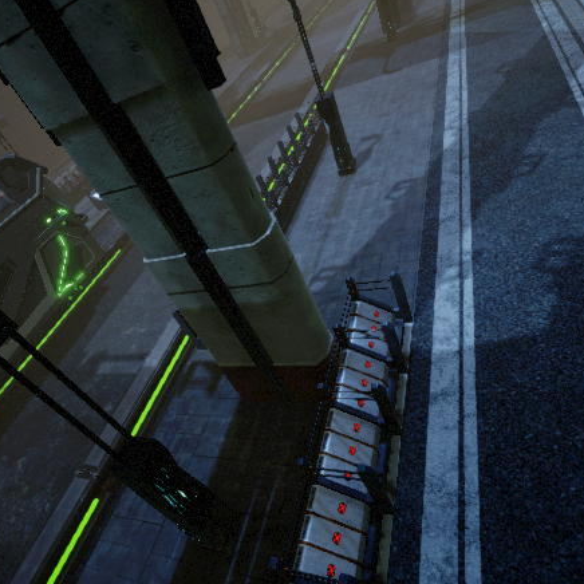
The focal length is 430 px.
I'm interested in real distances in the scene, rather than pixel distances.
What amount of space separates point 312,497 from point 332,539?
55 cm

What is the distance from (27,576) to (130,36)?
9.16 meters

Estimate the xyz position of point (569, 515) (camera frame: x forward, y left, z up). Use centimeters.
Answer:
(527, -337, -271)

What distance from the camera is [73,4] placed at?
3931 millimetres

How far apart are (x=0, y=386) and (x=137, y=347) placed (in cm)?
500

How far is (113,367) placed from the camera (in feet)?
42.2

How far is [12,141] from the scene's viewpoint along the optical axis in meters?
31.3

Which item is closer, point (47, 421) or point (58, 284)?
point (47, 421)

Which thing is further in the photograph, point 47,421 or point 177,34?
point 47,421

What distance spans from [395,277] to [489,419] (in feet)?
8.92

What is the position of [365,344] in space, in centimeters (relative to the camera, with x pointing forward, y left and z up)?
(767, -129, -94)

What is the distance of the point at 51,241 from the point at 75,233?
114 centimetres

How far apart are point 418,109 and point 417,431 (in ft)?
42.6

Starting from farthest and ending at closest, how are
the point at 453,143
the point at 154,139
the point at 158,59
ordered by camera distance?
the point at 453,143 → the point at 154,139 → the point at 158,59

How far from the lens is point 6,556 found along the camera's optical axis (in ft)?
30.1

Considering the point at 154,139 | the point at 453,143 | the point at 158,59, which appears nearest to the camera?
the point at 158,59

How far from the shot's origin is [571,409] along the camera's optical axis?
6.17 m

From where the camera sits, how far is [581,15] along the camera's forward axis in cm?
1655

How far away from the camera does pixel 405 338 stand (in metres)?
8.15

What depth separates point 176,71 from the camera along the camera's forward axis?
13.9 ft

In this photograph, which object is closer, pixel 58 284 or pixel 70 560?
pixel 70 560

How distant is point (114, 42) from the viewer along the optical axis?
4.08 metres

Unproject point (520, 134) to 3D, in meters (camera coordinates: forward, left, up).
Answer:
(12.01, -6.29, 4.34)
